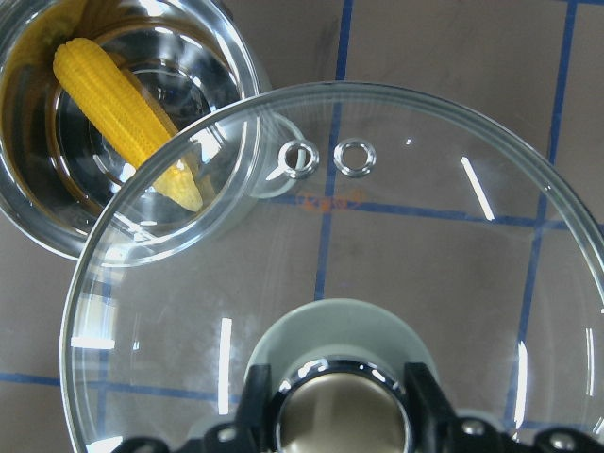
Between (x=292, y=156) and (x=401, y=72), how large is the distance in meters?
0.287

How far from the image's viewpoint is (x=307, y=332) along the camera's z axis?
0.165m

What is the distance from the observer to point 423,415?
13.0 cm

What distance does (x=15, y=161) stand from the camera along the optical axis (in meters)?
0.367

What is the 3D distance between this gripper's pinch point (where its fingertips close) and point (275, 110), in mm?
129

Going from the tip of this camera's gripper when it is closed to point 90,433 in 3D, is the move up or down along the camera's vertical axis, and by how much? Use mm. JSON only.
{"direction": "down", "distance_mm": 37}

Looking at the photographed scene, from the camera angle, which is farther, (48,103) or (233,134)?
(48,103)

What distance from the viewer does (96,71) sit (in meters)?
0.383

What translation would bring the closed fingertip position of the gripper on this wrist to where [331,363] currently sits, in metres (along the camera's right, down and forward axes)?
(-0.003, -0.014, -0.016)

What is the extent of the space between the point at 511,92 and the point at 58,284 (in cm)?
54.9

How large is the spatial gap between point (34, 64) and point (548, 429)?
438 mm

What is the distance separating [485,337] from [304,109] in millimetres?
329

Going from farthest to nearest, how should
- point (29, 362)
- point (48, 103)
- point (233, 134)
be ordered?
point (29, 362)
point (48, 103)
point (233, 134)

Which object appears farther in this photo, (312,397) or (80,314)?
(80,314)

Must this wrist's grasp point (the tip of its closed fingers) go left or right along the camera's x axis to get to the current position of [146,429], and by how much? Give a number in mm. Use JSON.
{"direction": "left", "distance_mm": 90}

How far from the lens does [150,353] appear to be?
23.2 centimetres

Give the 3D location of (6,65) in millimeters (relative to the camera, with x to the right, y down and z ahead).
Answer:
(-246, -129, 352)

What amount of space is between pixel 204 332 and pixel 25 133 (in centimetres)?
27.2

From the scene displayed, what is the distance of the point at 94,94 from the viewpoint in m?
0.383

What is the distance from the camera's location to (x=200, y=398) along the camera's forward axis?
0.239m

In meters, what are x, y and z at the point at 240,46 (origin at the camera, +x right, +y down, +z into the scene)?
(-0.053, -0.138, 0.339)

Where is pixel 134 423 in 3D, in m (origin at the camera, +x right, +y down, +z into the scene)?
(-0.084, 0.097, 0.211)

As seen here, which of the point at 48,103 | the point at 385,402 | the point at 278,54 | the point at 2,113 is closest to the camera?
the point at 385,402

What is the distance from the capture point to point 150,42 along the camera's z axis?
418 mm

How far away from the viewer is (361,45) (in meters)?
0.463

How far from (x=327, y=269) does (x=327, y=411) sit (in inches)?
11.07

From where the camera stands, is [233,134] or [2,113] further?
[2,113]
